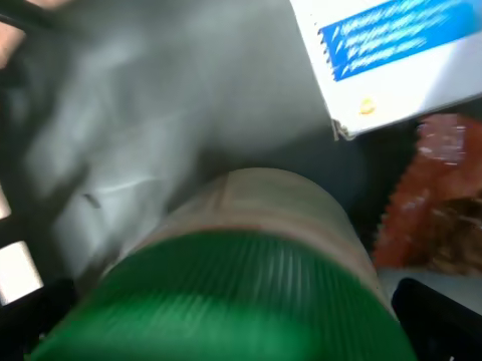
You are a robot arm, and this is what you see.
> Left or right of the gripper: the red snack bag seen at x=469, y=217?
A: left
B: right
B
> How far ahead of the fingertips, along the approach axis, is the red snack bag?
0.010 m
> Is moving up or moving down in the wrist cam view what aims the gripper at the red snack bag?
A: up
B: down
A
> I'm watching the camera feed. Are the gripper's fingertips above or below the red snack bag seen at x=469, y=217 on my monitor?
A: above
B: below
B
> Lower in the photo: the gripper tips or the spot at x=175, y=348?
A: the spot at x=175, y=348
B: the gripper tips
A
